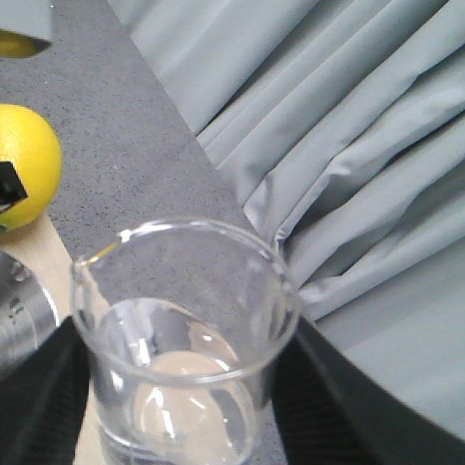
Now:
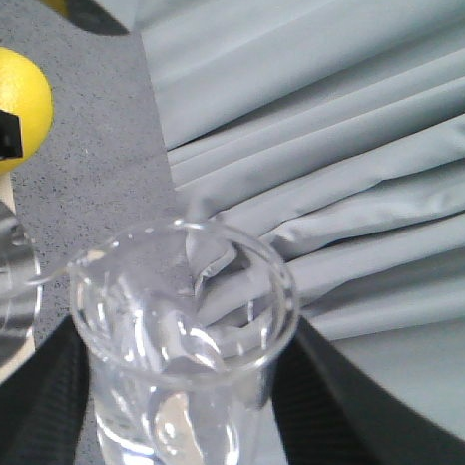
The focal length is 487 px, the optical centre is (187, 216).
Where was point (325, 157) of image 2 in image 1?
[351, 77]
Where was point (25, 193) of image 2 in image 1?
[70, 227]
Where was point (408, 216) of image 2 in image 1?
[459, 101]
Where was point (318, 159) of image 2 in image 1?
[345, 82]
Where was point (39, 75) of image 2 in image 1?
[33, 116]
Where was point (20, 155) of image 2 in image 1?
[25, 195]
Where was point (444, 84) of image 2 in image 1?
out of view
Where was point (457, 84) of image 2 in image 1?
out of view
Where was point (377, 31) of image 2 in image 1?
out of view
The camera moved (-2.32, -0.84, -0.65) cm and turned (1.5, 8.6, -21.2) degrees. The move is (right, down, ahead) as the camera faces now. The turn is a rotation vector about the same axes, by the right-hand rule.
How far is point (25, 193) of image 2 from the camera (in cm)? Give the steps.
In image 1: (70, 227)
Lens distortion: small
Without the rotation = (70, 227) rotated by (-1.5, -8.6, 21.2) degrees = (-7, 181)
Disparity in x = -7 - 25 = -32 px
Pixels from centre = -7 - 187 = -194 px
Depth = (focal length * move right - pixels from centre * move ahead) / disparity = (487 * (-2.32) - (-194) * (-0.65)) / (-32) = (-1129.84 - 126.1) / (-32) = -1255.94 / (-32) = 39.2 cm
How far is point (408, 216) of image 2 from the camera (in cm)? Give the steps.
In image 1: (459, 101)
Lens distortion: small
Without the rotation = (459, 101) rotated by (-1.5, -8.6, 21.2) degrees = (389, 207)
Disparity in x = 389 - 408 = -19 px
Pixels from centre = 389 - 187 = 202 px
Depth = (focal length * move right - pixels from centre * move ahead) / disparity = (487 * (-2.32) - 202 * (-0.65)) / (-19) = (-1129.84 - (-131.3)) / (-19) = -998.54 / (-19) = 52.6 cm
